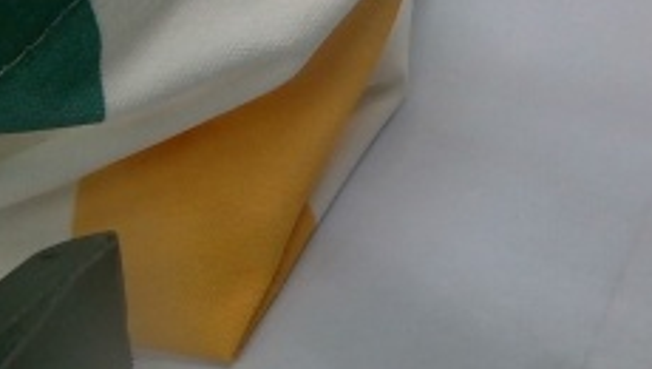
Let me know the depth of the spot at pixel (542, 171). I'd estimate 15.8 cm.
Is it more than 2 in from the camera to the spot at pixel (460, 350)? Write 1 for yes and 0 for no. 1
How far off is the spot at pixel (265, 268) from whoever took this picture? Somewhere near 14.4 cm.
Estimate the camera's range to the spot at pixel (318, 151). The depth is 14.4 cm.
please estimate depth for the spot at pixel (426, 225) It's roughly 15.7 cm from the lens.
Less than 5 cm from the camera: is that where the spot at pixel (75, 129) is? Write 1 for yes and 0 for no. 0
